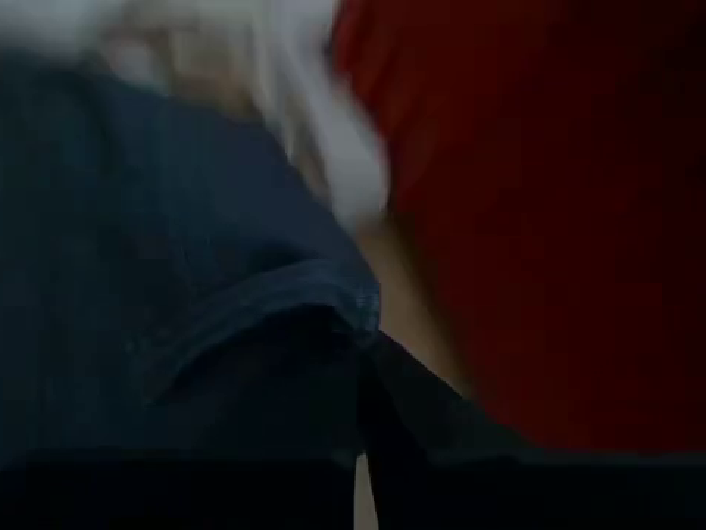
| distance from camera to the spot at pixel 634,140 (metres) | 0.16 |
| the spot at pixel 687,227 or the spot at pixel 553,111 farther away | spot at pixel 553,111 |
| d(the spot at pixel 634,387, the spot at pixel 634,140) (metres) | 0.09 |
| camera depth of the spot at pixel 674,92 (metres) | 0.14 |
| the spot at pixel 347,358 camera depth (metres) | 0.09 |
